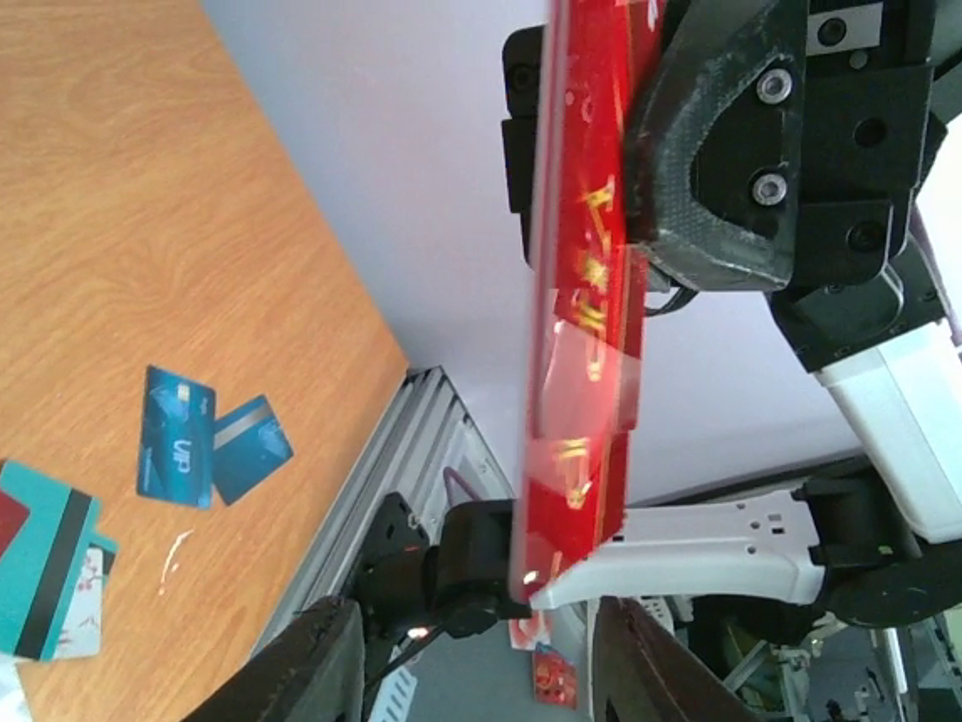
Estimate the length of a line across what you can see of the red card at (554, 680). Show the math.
Physical size: about 6.1 cm
Opposite edges: (554, 650), (554, 704)
Size in the image = 704 - 650 = 54 px
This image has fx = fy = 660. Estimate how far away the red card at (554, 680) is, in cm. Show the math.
Depth = focal length * physical size / size in the image = 660 * 6.1 / 54 = 74.6 cm
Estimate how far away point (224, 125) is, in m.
0.548
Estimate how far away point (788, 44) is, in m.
0.133
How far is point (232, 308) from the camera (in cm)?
49.7
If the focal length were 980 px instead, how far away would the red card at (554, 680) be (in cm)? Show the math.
Depth = focal length * physical size / size in the image = 980 * 6.1 / 54 = 110.7 cm
